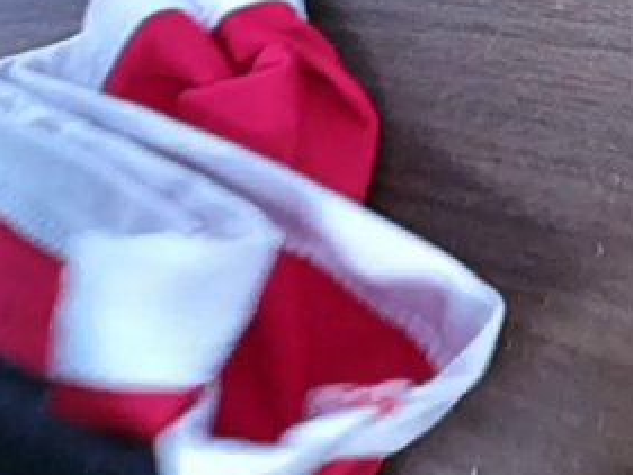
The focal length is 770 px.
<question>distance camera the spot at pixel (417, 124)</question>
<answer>~13 centimeters</answer>
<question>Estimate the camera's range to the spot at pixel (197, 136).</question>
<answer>~12 centimeters</answer>
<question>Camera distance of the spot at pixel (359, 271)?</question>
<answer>~12 centimeters</answer>
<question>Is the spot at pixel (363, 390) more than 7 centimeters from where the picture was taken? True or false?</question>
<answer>true</answer>
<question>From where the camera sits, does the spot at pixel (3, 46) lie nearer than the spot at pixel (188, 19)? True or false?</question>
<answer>false</answer>
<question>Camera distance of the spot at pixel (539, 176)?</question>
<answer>~12 centimeters</answer>
